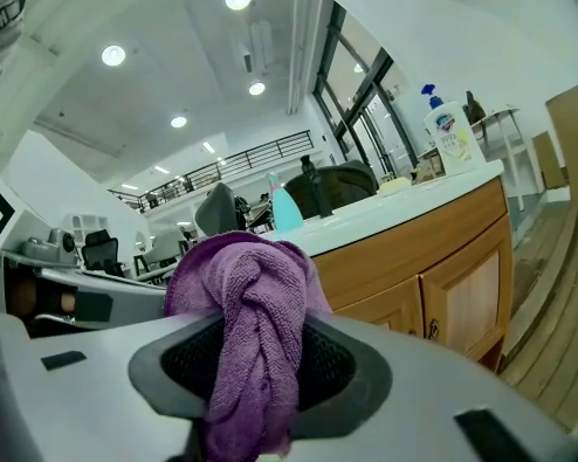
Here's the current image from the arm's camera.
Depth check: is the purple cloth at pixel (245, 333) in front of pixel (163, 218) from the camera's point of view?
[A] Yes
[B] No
A
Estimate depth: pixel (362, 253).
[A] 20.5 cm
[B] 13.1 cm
A
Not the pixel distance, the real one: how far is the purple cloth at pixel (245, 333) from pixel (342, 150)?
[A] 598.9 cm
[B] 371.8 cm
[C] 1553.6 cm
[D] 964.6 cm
A
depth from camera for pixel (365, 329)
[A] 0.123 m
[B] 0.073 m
B
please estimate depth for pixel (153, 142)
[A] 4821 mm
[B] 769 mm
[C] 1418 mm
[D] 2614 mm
A
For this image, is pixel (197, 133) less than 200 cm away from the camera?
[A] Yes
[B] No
B
